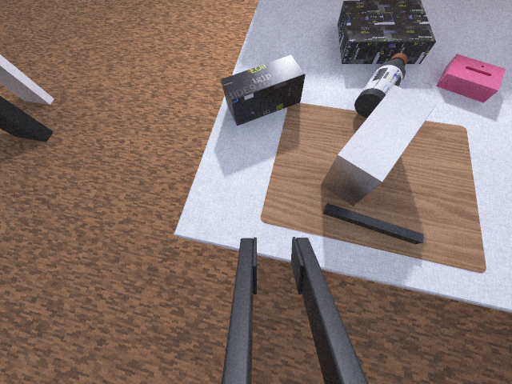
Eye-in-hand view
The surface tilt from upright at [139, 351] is 90°.
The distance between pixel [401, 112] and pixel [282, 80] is 7 inches.
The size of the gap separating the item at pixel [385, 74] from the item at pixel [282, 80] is 4 inches.
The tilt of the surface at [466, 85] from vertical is 1°.
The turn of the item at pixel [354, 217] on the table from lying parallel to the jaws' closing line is 21°.
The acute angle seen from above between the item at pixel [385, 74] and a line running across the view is 55°.
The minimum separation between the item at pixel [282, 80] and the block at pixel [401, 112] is 5 inches.
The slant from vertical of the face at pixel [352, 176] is 0°.
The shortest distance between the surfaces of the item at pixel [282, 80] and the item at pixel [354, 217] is 8 inches.
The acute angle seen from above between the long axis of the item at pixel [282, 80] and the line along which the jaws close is 22°.
